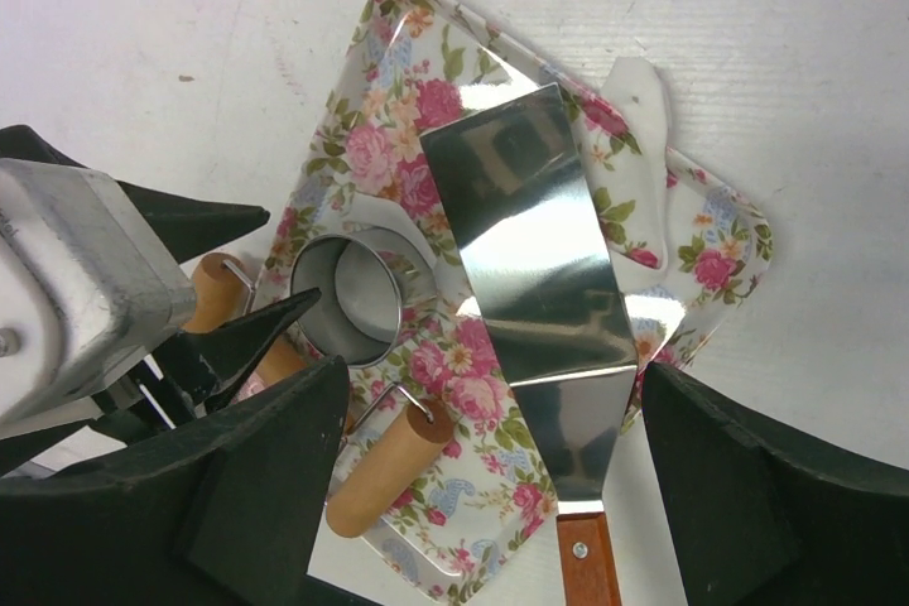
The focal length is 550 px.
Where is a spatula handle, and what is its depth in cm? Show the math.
Location: (588, 571)
Endpoints: (562, 564), (613, 556)
Span in pixels = sqrt((613 - 562)**2 + (564 - 556)**2) = 52 px
True span ~ 2.3 cm
Depth = focal length * true span / span in pixels = 550 * 2.3 / 52 = 24.3 cm
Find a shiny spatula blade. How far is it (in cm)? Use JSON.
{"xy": [503, 158], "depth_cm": 25.5}
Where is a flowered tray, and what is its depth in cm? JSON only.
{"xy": [436, 68], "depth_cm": 26.1}
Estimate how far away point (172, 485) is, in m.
0.070
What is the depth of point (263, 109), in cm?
31.0
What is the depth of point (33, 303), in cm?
9.9
